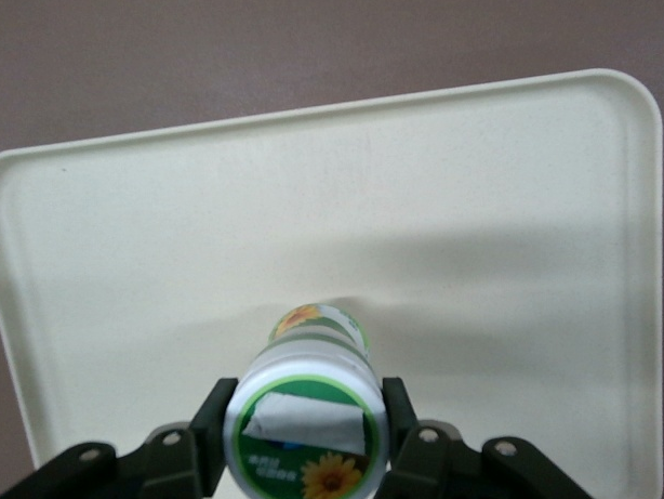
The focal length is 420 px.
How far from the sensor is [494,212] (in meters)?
0.234

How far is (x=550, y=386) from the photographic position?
247 mm

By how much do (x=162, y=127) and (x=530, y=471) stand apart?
0.794 ft

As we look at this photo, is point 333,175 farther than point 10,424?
No

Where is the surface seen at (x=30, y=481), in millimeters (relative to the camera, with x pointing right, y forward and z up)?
(-66, 92, -51)

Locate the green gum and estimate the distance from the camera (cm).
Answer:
(303, 415), 13.0 cm

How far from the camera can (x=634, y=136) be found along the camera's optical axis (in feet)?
0.722

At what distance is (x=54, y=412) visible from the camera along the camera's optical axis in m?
0.277

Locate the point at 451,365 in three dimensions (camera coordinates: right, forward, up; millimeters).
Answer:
(72, 250, -70)

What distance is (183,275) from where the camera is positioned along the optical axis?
255 millimetres

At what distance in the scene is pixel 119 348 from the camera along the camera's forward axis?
266 millimetres

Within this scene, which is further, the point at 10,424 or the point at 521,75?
the point at 10,424

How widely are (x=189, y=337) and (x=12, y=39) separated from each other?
7.96 inches

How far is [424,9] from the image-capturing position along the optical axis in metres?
0.222

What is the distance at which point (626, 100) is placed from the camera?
21.6 centimetres

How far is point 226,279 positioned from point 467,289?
14.4cm

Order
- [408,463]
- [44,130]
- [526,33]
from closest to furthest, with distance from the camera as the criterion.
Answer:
[408,463]
[526,33]
[44,130]

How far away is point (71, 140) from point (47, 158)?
0.74 inches
